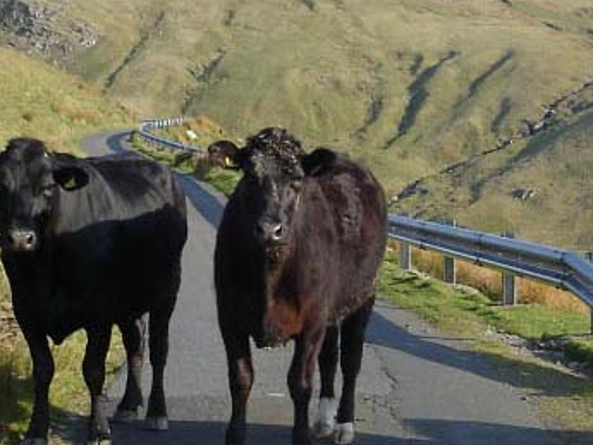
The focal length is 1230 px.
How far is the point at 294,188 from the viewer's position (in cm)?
806

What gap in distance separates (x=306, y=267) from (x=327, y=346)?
3.70 feet

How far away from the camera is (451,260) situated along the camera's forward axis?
18.4 m

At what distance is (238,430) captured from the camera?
25.6 ft

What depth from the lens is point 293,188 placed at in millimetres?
8034

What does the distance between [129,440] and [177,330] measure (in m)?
4.41

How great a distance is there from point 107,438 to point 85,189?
6.17 ft

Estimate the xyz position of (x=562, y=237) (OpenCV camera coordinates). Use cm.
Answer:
(872, 51, 4046)

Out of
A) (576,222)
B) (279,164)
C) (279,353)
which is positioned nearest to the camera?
(279,164)

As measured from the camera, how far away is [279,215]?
7773 mm

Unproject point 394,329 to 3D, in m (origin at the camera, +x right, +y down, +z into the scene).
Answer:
(1.10, 1.20, 13.82)

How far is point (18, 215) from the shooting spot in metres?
8.05

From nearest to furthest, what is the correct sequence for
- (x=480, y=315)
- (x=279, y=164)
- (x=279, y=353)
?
(x=279, y=164), (x=279, y=353), (x=480, y=315)

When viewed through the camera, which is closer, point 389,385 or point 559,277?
point 389,385

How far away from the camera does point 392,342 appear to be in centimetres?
1293

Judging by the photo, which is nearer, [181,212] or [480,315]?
[181,212]

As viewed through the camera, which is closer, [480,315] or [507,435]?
[507,435]

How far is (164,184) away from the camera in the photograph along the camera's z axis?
10131 millimetres

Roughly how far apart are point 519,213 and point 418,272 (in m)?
26.7

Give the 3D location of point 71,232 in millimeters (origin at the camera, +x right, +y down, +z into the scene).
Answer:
(-1567, 72, 8509)

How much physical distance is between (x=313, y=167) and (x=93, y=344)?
196 cm

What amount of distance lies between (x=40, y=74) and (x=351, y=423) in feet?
215

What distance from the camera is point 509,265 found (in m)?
15.6
